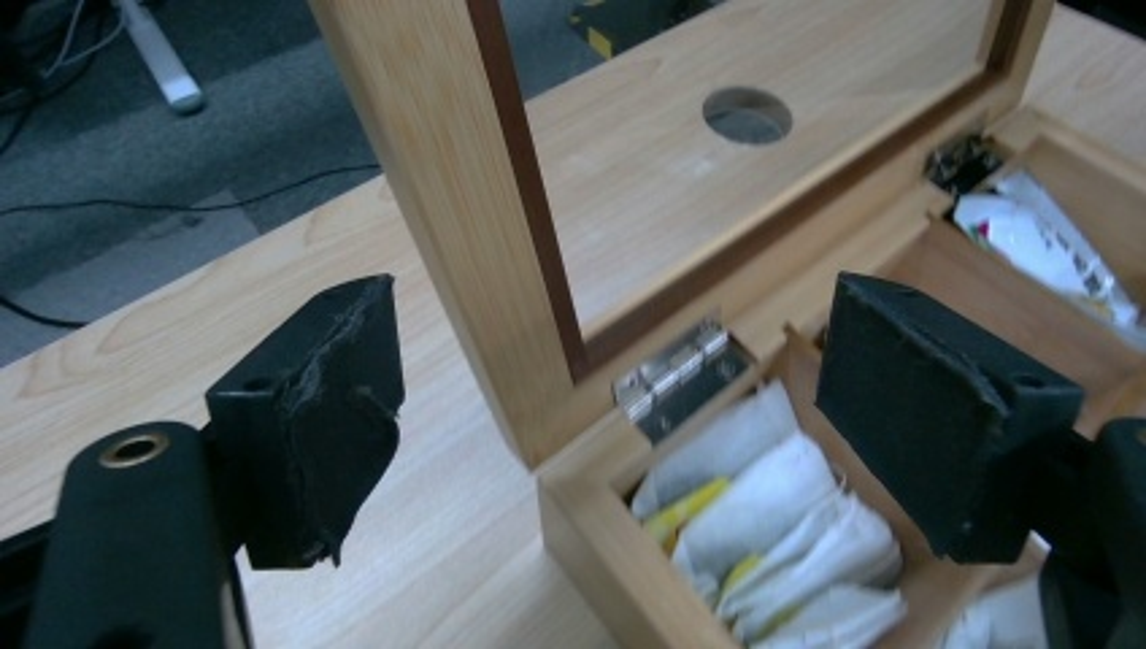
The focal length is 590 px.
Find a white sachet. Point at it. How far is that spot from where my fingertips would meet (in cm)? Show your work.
Where the fingertips would meet: at (626, 358), depth ≈ 11.2 cm
White sachet: at (752, 425), depth ≈ 17.0 cm
Forward = object depth - fingertip depth = 17.0 - 11.2 = 5.8 cm
Right of the fingertips ≈ 4.2 cm
Down from the fingertips ≈ 2.3 cm
Distance = √(forward² + right² + down²) = √(5.8² + 4.2² + 2.3²) = 7.5 cm
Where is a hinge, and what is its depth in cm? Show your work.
Position in the image: (663, 390)
Edges: (661, 354), (702, 404)
Apparent span = √((702 - 661)² + (404 - 354)²) = 65 px
Real span ≈ 1.7 cm
Distance from the camera = focal length · real span / apparent span = 590 · 1.7 / 65 = 15.4 cm
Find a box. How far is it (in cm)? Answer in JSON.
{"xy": [614, 228], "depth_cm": 27.9}
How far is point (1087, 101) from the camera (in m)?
0.335
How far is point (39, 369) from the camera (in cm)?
23.4
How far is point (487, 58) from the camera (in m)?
0.088
